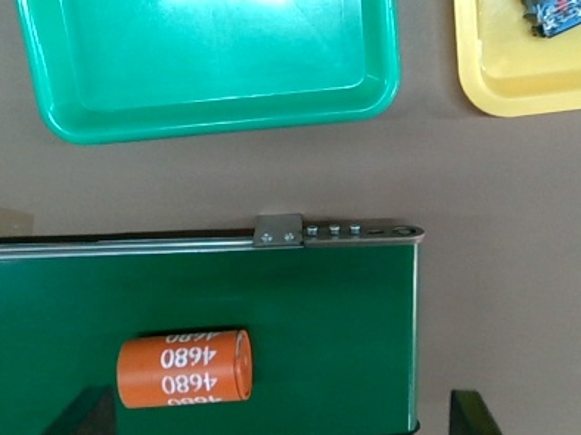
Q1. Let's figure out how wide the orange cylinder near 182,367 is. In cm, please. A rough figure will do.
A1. 5 cm

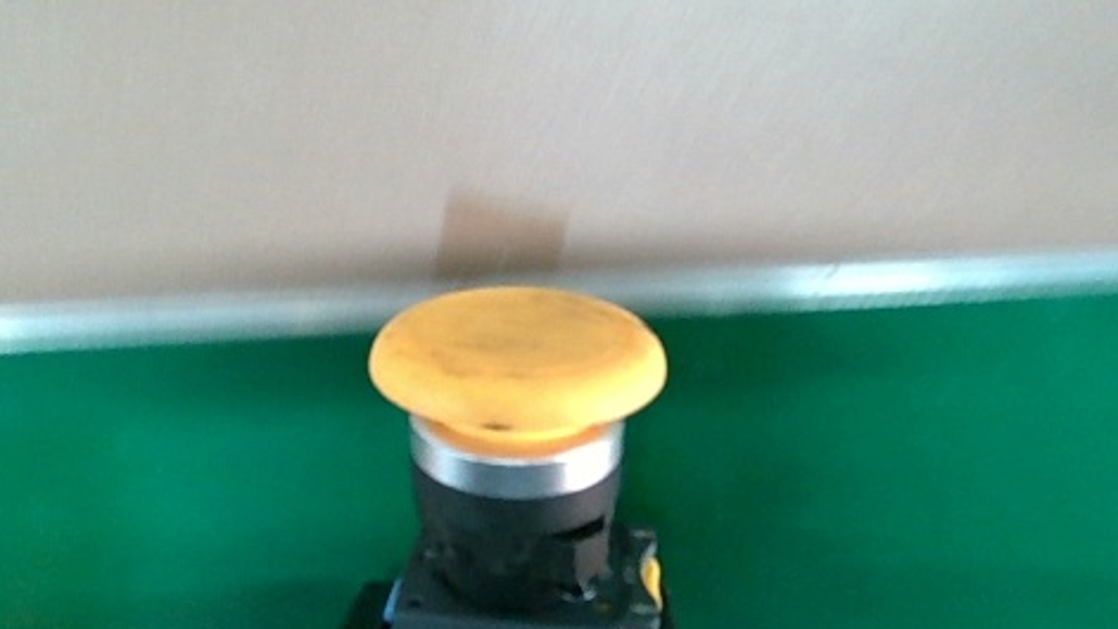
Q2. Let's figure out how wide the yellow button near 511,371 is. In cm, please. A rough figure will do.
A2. 4 cm

